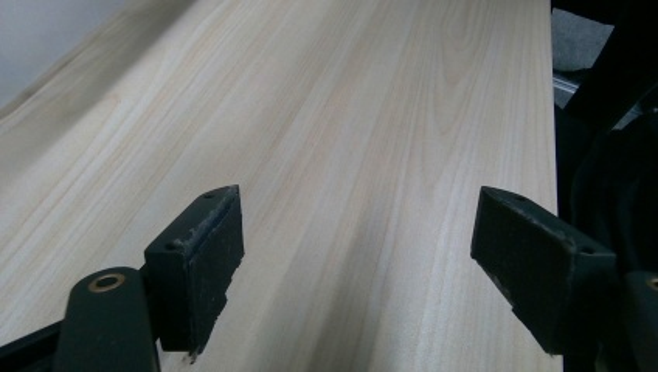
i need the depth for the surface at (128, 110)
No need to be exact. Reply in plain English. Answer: The depth of the surface at (128, 110) is 0.17 meters.
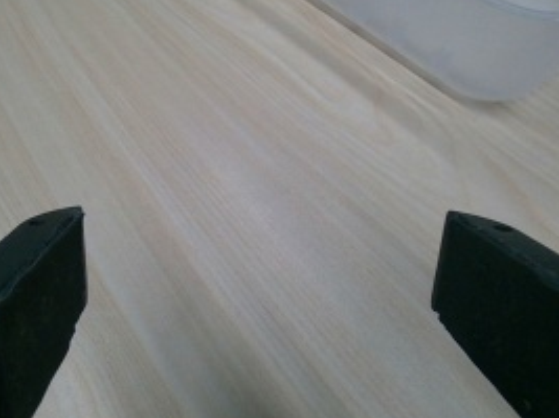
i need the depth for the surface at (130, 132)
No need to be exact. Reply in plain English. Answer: The depth of the surface at (130, 132) is 0.19 meters.
